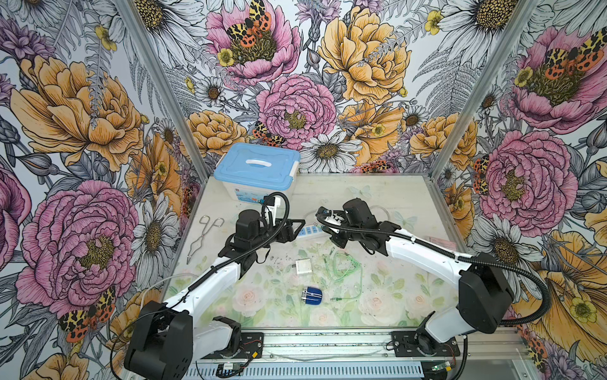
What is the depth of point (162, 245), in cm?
91.8
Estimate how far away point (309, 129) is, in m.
1.08
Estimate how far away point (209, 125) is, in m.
1.06
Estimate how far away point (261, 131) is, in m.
1.09
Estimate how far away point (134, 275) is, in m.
0.77
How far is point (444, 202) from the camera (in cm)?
119.3
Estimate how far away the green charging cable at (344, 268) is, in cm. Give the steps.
Opposite edges: (327, 271), (361, 266)
Physical span ≈ 13.0 cm
Span in the image = √((361 - 327)² + (271 - 266)²) = 34 px
Focal length ≈ 240 px
Depth = focal length × physical span / span in the image = 240 × 13.0 / 34 = 91.8 cm
